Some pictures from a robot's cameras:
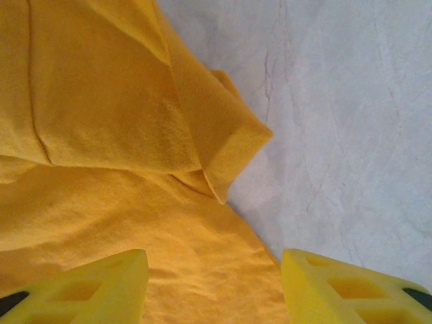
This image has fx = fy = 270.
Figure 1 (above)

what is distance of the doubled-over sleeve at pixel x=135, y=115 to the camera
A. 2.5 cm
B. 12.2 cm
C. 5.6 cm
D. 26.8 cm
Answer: B
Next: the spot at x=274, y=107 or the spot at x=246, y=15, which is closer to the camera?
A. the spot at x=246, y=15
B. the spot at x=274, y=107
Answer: A
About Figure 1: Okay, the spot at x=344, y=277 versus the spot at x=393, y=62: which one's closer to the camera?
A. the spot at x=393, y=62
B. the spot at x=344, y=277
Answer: B
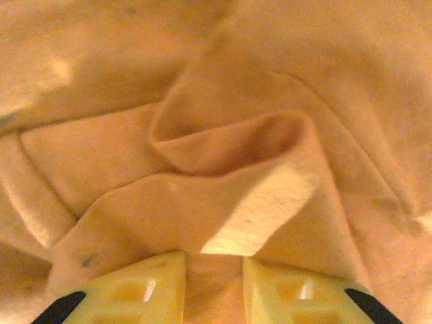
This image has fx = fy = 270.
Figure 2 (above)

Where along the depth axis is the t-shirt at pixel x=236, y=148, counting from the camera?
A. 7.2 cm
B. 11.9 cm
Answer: A
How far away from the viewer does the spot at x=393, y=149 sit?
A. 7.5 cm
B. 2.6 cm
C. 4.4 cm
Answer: A
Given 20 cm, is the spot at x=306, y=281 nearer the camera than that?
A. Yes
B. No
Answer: A
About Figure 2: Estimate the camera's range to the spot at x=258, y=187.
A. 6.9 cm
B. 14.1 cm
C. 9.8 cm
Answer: A
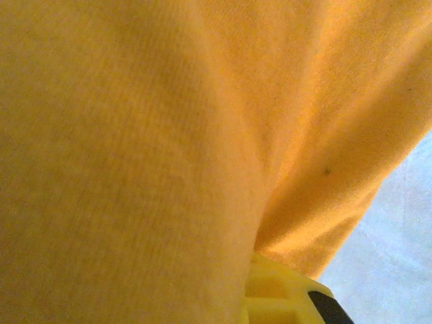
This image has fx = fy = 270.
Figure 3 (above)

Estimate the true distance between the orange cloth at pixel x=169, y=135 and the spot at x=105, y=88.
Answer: 1.7 cm.
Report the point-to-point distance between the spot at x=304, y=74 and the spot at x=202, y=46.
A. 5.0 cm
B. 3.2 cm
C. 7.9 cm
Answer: A
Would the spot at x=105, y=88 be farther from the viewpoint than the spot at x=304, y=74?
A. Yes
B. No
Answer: B
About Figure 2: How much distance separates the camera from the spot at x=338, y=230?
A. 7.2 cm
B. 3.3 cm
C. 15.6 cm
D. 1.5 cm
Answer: A
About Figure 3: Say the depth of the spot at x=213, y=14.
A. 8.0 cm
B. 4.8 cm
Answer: A
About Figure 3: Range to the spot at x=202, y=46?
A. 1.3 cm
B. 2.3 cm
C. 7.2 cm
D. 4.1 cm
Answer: C
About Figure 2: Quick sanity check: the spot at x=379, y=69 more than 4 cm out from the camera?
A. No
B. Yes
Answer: B
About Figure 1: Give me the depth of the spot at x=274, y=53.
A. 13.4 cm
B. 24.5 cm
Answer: A
